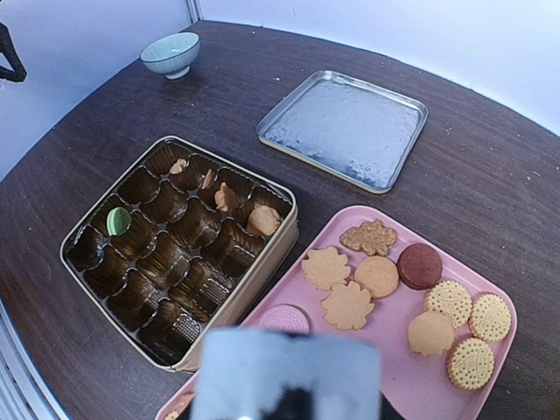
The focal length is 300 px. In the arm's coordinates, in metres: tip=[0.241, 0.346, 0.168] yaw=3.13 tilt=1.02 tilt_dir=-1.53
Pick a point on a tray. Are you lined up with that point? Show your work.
Tray: pixel (346, 126)
Where the gripper would land if lowered vertically: (304, 380)
Offset right in the picture ≈ 0.068 m
Offset up in the picture ≈ 0.292 m
Picture right, in the arm's axes = (cos(yaw), sin(yaw)) = (cos(3.13), sin(3.13)) = (-1.000, 0.012)
Picture up, in the arm's axes = (-sin(yaw), cos(yaw)) = (-0.012, -1.000)
Move = offset right × picture right + offset up × picture up = 0.068 × (-1.000, 0.012) + 0.292 × (-0.012, -1.000) = (-0.072, -0.291) m
Goal = tip + move = (0.241, 0.346) + (-0.072, -0.291) = (0.169, 0.055) m
Length of the move = √((-0.072)² + (-0.291)²) = 0.300 m
Lined up (within 0.02 m)? 0.300 ≥ 0.02, so no
